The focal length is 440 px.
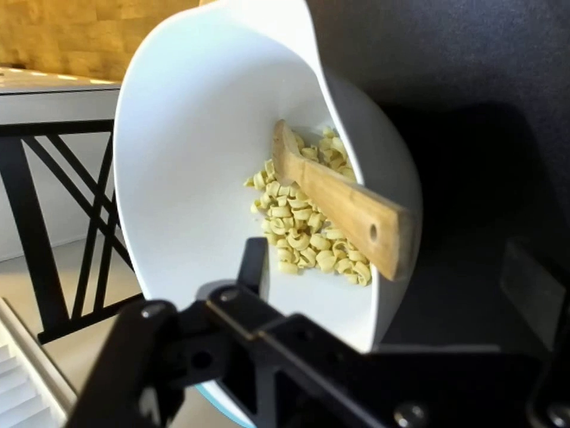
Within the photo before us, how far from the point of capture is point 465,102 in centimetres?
31.3

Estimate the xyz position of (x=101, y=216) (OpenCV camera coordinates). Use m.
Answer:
(-0.438, 0.007, 1.066)

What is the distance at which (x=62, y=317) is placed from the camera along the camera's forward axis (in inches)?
37.97

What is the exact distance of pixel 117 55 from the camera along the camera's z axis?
7.242 feet

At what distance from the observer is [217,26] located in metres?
0.279

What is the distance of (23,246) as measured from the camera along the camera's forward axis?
938 millimetres

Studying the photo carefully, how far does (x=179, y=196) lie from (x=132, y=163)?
0.179 feet

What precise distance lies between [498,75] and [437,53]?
0.161ft

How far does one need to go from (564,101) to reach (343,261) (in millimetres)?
224

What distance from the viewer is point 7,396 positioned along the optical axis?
3.549ft

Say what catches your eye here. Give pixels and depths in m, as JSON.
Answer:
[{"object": "light wooden spoon", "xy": [341, 198], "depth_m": 0.197}]

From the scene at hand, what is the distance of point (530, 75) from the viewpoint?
0.913 ft

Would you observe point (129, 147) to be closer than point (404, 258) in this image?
No

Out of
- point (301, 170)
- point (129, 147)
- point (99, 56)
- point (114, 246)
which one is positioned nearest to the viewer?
point (301, 170)

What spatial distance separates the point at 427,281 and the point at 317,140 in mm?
164

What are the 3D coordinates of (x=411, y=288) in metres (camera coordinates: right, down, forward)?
(0.115, 0.068, 0.389)

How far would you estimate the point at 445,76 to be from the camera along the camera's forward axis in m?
0.320

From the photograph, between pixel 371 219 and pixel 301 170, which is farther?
pixel 301 170
